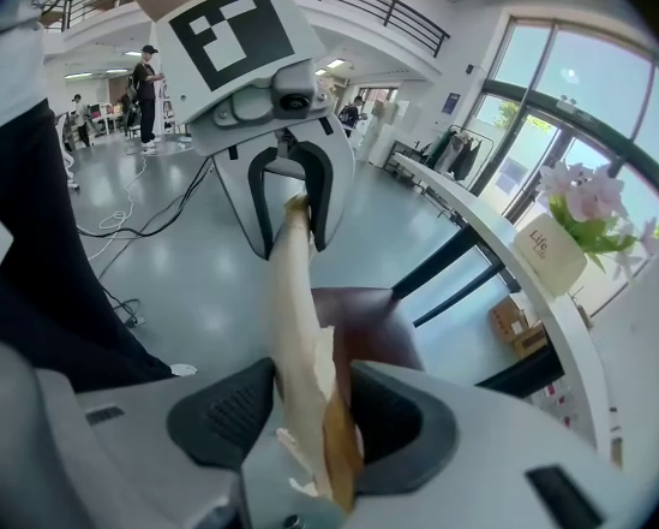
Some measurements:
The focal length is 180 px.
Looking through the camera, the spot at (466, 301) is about 5 ft away.
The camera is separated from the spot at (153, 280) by 2 ft.
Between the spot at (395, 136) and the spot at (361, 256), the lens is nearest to the spot at (361, 256).
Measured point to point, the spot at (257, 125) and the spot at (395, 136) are 16 ft apart.
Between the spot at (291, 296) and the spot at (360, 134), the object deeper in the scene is the spot at (360, 134).
